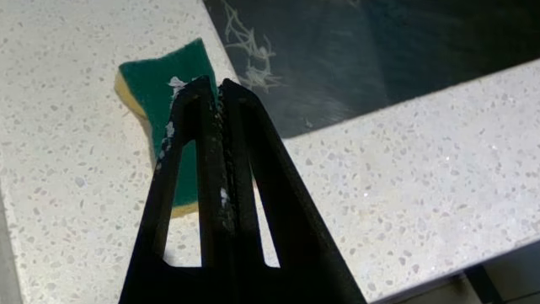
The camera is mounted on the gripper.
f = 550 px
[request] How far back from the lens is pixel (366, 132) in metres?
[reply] 0.328
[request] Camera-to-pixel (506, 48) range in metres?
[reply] 0.641
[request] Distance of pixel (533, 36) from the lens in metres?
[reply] 0.652
